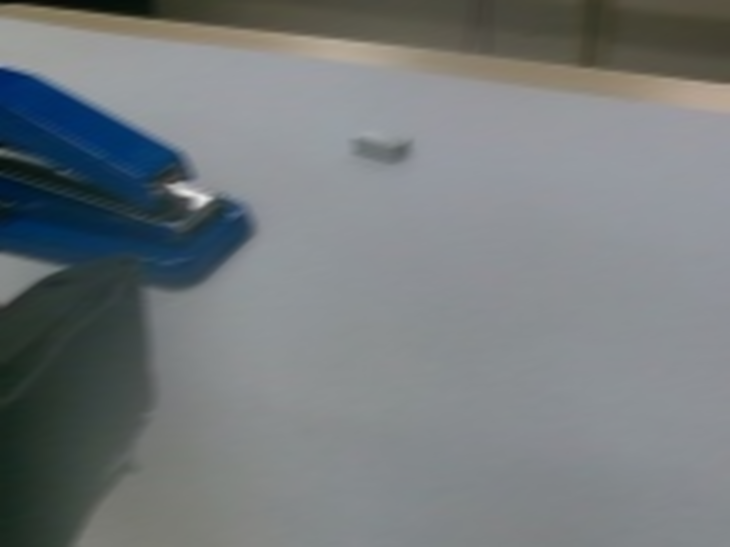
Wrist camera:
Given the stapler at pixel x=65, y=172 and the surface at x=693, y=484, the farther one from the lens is the stapler at pixel x=65, y=172.
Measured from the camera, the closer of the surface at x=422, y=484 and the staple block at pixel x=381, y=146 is the surface at x=422, y=484.
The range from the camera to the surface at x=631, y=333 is 22.6 cm.
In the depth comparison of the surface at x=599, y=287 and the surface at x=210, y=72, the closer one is the surface at x=599, y=287.
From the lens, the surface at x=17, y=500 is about 6.7 cm away.
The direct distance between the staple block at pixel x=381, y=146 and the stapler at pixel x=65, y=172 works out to 13.5 cm.
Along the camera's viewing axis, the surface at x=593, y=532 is 17.2 cm out.
